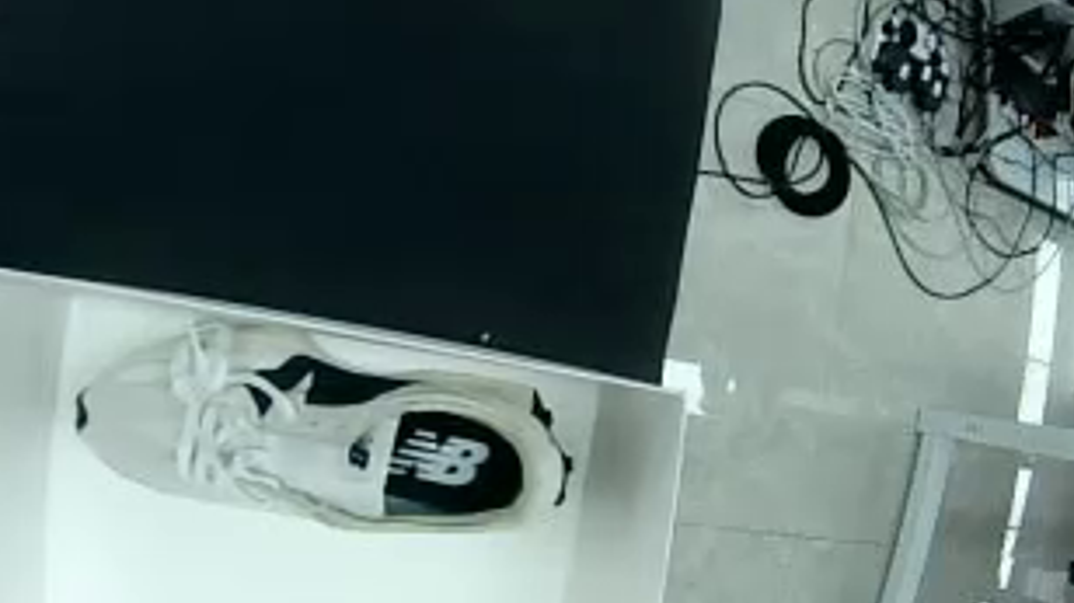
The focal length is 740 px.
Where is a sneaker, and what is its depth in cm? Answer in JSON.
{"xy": [242, 416], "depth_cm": 38.3}
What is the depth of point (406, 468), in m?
0.418
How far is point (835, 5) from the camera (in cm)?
124.3
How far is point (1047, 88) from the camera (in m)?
1.160
